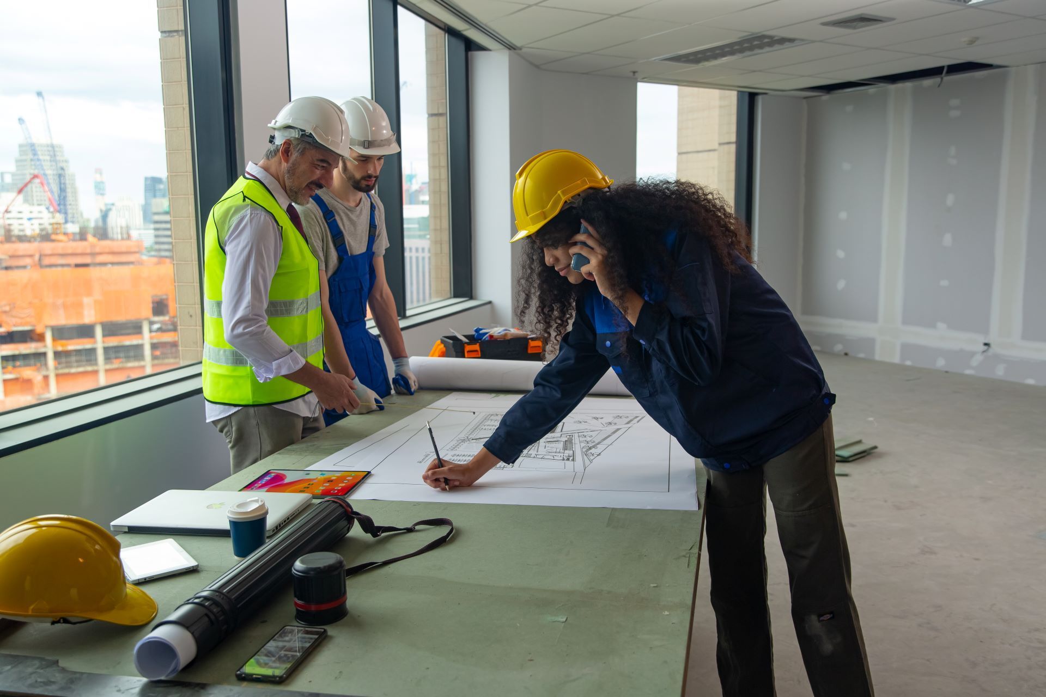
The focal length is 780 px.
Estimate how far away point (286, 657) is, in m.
0.988
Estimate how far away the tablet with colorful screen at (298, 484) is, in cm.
165.1
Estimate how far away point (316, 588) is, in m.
1.063
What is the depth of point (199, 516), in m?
1.434
